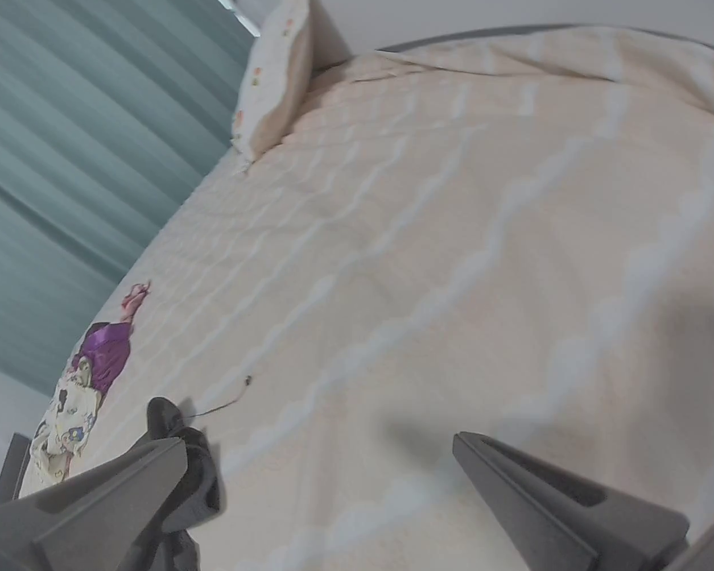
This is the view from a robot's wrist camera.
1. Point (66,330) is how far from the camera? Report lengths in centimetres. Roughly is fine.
About 151 centimetres.
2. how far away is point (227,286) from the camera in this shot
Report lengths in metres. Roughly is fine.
About 0.34 metres from the camera.
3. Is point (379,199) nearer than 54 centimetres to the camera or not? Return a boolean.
True
